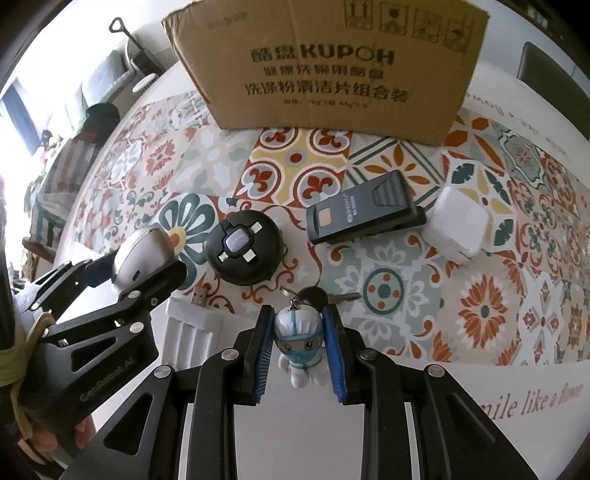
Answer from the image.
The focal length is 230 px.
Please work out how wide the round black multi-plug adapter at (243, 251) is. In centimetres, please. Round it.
Approx. 5 centimetres.
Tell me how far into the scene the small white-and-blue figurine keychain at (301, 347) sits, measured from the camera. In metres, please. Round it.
Approx. 0.10 metres.
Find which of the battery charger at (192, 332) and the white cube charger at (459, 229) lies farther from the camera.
The battery charger.
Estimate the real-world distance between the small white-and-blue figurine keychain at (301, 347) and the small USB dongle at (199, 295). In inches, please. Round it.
Approx. 4 inches.
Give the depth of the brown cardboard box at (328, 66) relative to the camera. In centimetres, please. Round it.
Approx. 12 centimetres.
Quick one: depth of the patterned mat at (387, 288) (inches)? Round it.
Approx. 6 inches.
